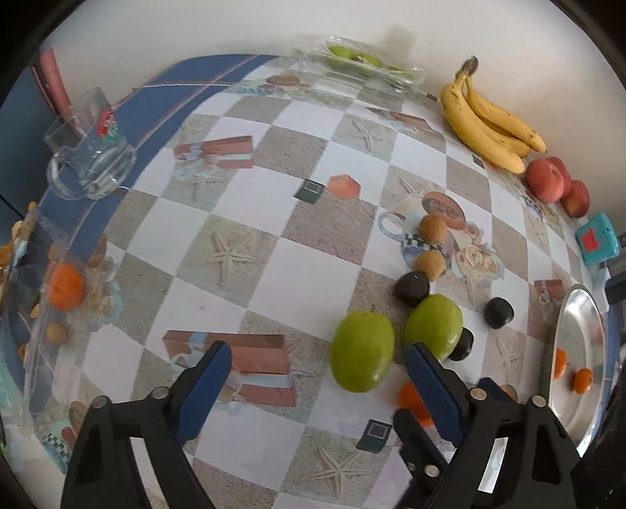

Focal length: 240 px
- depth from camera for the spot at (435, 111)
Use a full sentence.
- The estimated depth of the spot at (435, 111) from the camera is 28.5cm.
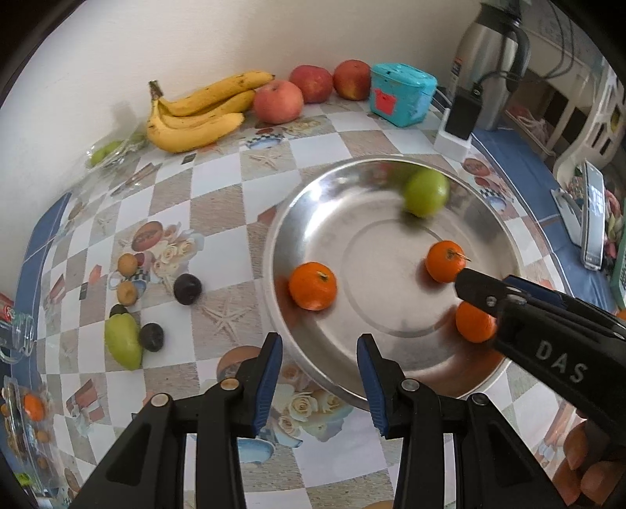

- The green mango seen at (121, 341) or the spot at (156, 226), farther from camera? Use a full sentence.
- Out of the green mango seen at (121, 341) and the spot at (156, 226), the one further from the camera is the spot at (156, 226).
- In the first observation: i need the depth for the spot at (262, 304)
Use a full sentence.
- The spot at (262, 304) sits 16.5cm from the camera.
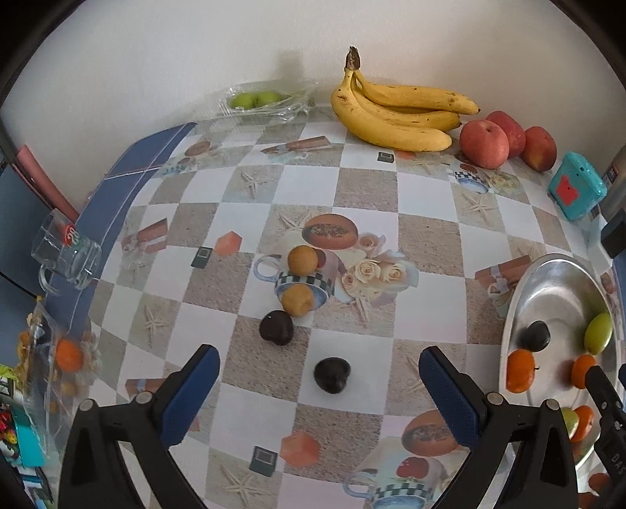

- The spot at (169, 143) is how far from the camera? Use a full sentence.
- The scene depth at the spot at (169, 143) is 37.0cm.
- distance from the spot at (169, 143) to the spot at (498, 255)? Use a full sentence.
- The spot at (169, 143) and the spot at (498, 255) sit about 57.7cm from each other.
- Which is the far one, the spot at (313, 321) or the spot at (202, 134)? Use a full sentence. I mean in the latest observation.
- For the spot at (313, 321) versus the spot at (202, 134), the deeper object is the spot at (202, 134).
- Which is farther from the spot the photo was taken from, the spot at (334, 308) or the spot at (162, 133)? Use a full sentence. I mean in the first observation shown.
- Given the spot at (334, 308) and the spot at (162, 133), the farther one from the lens is the spot at (162, 133).
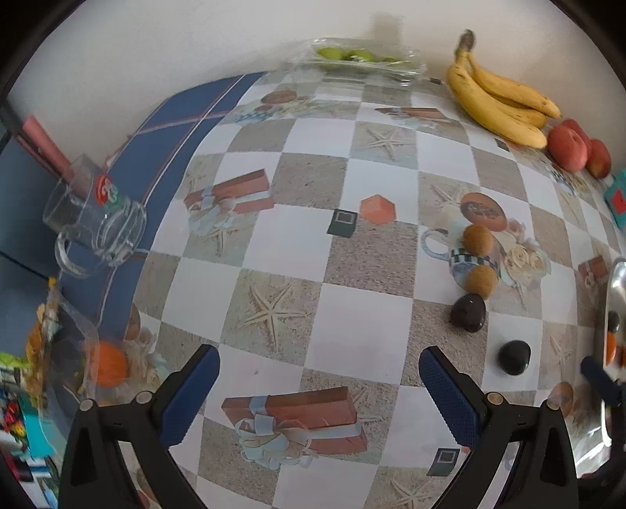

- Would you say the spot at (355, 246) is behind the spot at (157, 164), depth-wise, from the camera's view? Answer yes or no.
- No.
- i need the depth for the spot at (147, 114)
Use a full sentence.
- From where the picture was taken, the spot at (147, 114) is about 39.8cm away.
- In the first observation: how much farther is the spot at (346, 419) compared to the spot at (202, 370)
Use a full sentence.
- The extra depth of the spot at (346, 419) over the spot at (202, 370) is 6.5cm.
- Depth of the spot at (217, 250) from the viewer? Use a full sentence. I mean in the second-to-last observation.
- The spot at (217, 250) sits 23.2cm from the camera.
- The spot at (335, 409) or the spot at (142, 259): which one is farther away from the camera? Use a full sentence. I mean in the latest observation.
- When the spot at (335, 409) and the spot at (142, 259) are compared by camera distance, the farther is the spot at (142, 259).
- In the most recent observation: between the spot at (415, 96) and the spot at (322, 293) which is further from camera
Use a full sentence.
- Between the spot at (322, 293) and the spot at (415, 96), the one that lies farther from the camera is the spot at (415, 96).
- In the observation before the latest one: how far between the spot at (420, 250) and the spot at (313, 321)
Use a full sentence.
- The real-world distance between the spot at (420, 250) and the spot at (313, 321) is approximately 11.6cm.
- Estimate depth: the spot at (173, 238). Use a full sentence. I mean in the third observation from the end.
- The z-distance from the camera to the spot at (173, 238) is 23.0cm.
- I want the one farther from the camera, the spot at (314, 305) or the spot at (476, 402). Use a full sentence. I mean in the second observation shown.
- Of the spot at (314, 305) and the spot at (476, 402), the one sitting further away is the spot at (314, 305).
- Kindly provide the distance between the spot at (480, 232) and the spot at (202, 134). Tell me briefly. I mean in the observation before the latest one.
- Straight-line distance, the spot at (480, 232) to the spot at (202, 134): 46.6cm.
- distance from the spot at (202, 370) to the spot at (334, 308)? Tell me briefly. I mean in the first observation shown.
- Straight-line distance, the spot at (202, 370) to the spot at (334, 308): 10.7cm.
